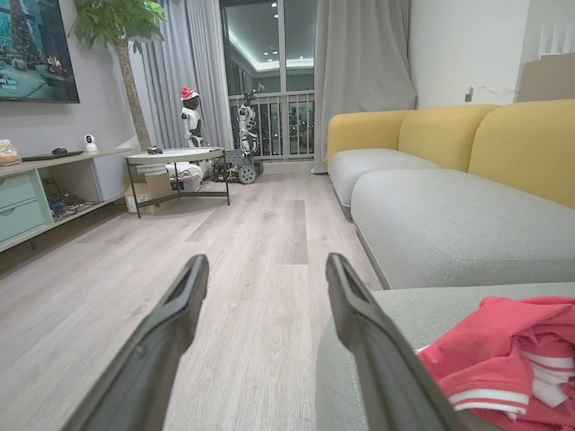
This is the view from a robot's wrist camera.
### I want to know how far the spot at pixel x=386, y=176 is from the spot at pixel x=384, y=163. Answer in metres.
0.40 m

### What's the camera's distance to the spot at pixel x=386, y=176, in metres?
1.48 m

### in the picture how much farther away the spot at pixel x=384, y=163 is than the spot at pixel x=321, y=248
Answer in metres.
0.27 m

